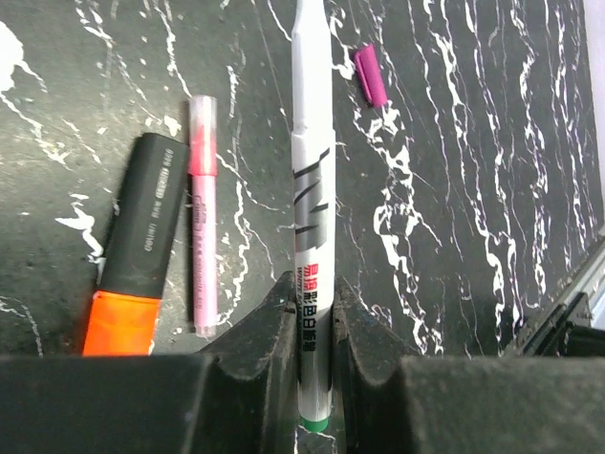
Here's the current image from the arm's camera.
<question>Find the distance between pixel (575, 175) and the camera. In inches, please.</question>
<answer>22.5 in</answer>
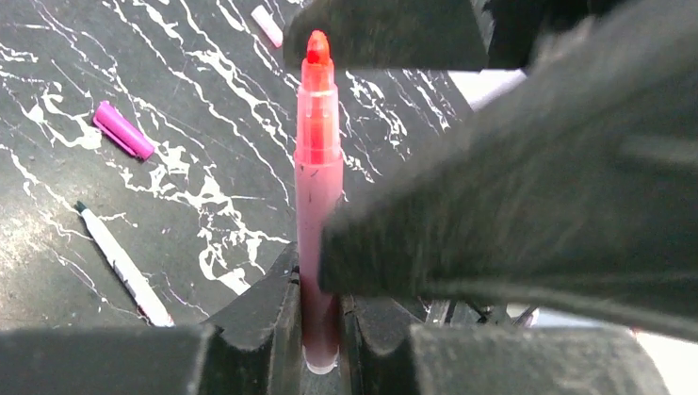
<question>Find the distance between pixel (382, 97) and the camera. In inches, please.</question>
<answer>19.8 in</answer>
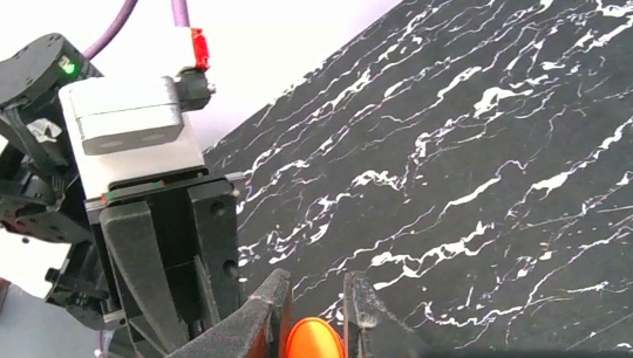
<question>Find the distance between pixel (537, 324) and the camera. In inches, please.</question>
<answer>13.8 in</answer>
